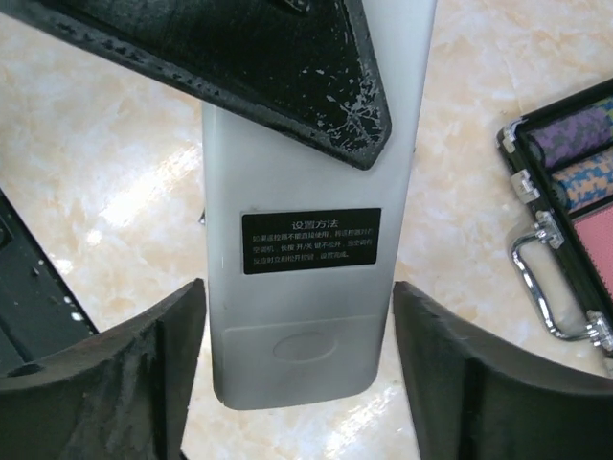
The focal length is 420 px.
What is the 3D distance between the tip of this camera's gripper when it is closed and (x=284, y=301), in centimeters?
3.5

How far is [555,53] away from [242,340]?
1.525 ft

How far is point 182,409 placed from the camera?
4.75 inches

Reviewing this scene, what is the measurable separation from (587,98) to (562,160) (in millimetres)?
70

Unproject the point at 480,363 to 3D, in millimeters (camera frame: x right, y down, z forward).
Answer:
(33, 26, 78)

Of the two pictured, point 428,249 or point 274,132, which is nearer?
point 274,132

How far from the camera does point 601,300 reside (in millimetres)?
346

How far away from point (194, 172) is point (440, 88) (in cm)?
25.9

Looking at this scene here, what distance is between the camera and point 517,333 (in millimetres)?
378

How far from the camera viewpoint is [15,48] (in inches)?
16.75

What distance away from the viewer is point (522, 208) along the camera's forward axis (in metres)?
0.397

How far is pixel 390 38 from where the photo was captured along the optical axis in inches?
3.64

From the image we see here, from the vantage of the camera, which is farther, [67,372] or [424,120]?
[424,120]

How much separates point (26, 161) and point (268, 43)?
1.391 ft

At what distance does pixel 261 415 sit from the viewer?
0.368m

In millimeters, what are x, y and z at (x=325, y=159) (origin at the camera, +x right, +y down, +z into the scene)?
(5, -17, 100)

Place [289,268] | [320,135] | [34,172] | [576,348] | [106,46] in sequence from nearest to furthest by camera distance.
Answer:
[106,46]
[320,135]
[289,268]
[576,348]
[34,172]

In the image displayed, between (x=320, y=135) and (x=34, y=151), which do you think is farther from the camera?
(x=34, y=151)

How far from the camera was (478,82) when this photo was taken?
418 millimetres

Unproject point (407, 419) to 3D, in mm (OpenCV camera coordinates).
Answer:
(90, 169, 367)

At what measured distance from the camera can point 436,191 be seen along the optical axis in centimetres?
40.0

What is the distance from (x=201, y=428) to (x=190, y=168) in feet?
0.790

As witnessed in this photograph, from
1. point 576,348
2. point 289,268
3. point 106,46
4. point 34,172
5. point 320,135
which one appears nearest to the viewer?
point 106,46

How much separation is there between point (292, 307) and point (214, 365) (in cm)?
3.0

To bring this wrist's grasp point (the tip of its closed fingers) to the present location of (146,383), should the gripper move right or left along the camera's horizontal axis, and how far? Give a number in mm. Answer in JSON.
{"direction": "left", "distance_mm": 33}

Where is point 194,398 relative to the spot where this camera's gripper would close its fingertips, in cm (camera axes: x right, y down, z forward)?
(-9.7, 12.9, 22.1)

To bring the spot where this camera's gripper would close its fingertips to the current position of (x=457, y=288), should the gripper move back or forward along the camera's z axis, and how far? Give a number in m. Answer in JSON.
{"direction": "forward", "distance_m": 0.236}
